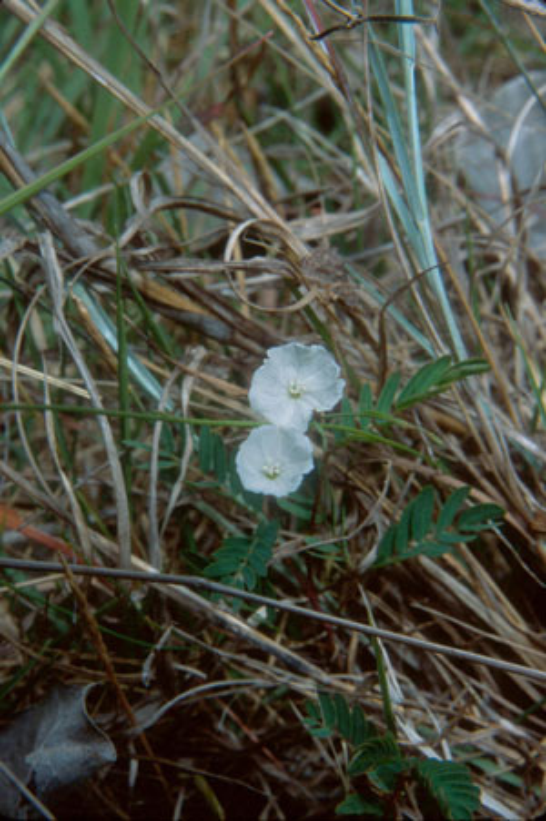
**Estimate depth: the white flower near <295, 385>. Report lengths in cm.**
That's 20.1 cm.

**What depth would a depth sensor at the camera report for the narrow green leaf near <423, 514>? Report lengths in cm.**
I'd say 20.2 cm.

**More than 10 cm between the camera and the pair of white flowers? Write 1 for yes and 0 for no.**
1

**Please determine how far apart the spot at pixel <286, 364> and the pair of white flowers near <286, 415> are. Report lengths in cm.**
Straight line: 1.1 cm.

